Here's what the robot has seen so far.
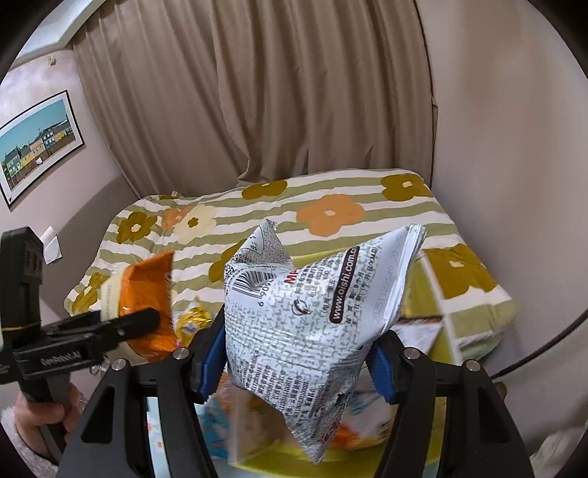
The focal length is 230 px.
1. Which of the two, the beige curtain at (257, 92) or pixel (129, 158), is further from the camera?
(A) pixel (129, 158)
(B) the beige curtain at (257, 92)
A
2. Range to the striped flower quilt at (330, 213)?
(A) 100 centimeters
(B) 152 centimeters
A
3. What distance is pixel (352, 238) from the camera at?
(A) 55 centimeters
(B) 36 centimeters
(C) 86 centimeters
C
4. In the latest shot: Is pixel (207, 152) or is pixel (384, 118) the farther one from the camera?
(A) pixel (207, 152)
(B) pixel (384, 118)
A
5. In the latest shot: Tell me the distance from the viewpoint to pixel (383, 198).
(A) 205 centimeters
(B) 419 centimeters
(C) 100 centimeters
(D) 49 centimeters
C
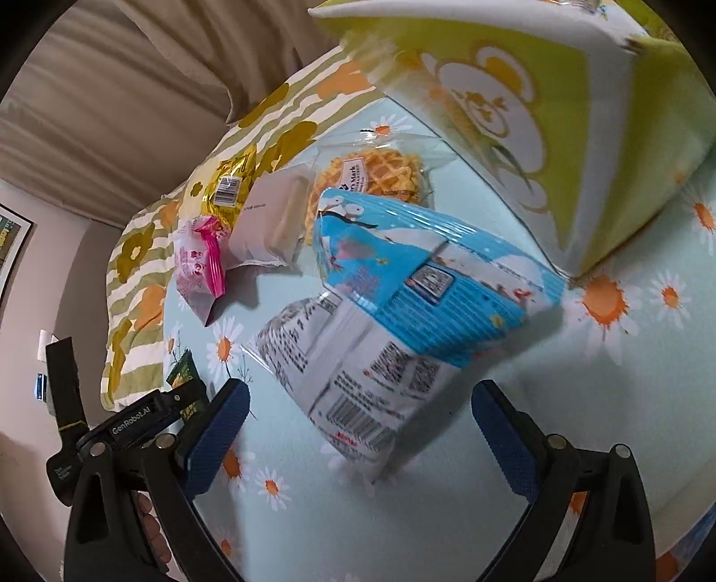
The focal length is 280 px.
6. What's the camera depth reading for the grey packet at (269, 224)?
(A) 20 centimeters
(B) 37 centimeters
A
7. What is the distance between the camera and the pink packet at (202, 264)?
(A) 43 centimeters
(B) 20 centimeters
B
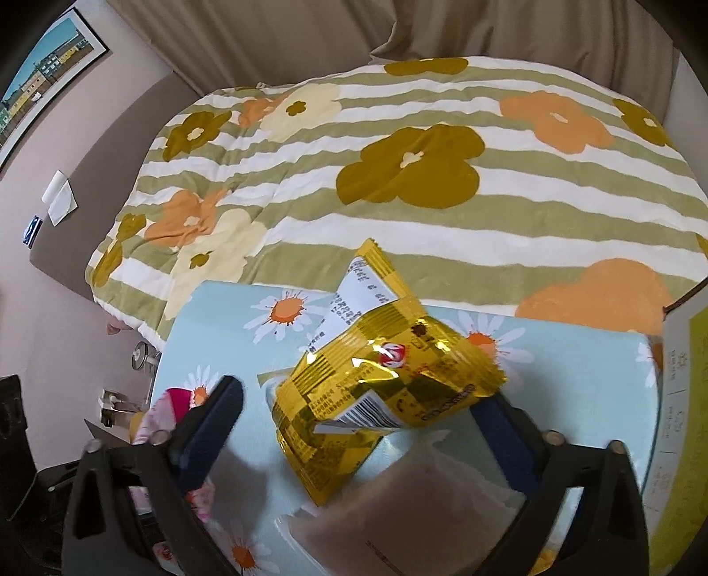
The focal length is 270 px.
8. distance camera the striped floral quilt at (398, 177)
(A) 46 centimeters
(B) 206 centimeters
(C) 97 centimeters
A
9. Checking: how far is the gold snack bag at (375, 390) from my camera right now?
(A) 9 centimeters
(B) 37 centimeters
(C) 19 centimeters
A
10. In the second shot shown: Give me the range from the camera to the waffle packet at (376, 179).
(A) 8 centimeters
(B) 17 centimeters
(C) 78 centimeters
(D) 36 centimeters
B
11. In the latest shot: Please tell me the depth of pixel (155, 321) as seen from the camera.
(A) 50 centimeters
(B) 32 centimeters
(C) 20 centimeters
A
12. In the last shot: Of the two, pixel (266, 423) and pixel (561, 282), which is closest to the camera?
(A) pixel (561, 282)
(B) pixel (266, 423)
B
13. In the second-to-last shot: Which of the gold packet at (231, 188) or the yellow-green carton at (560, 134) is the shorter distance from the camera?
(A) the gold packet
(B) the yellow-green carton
B
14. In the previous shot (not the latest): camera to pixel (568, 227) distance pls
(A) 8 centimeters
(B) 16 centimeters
A
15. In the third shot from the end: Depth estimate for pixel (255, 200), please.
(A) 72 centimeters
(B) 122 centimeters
B
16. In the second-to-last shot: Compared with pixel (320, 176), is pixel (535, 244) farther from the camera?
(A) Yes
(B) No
B
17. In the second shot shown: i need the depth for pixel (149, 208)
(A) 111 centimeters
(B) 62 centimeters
A
